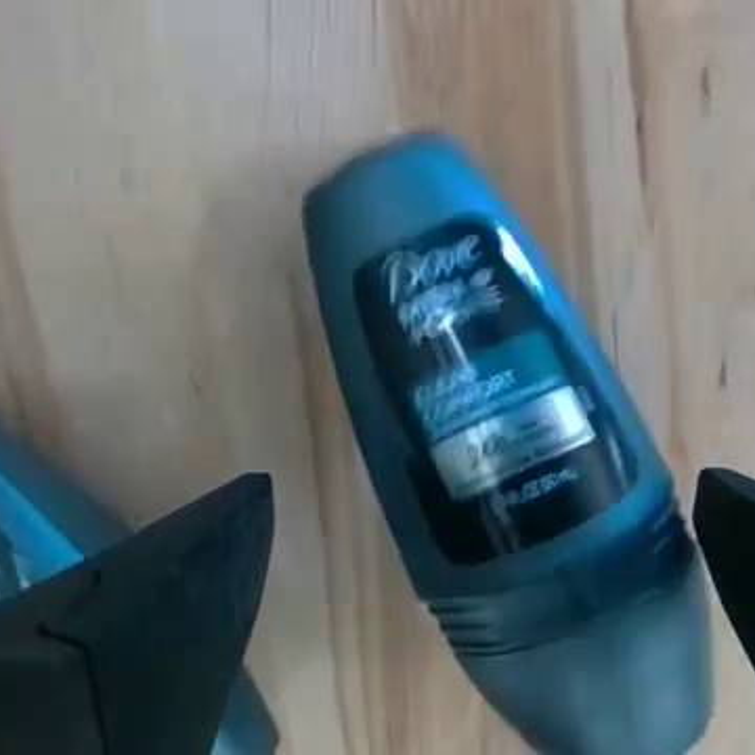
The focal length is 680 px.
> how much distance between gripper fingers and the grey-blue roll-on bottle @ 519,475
1.6 centimetres
